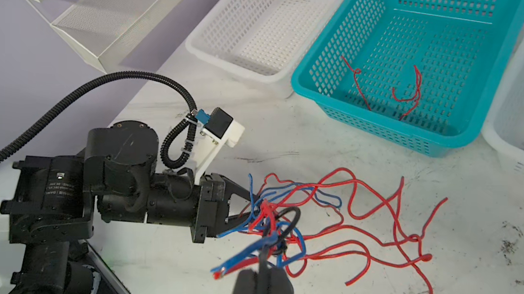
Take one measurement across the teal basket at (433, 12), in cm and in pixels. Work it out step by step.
True size ≈ 26.6 cm
Edges: (342, 3), (504, 67)
Size in pixels = √((504 − 342)² + (67 − 3)²) = 174 px
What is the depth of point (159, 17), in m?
0.681
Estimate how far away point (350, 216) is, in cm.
46.8
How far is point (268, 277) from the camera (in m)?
0.087
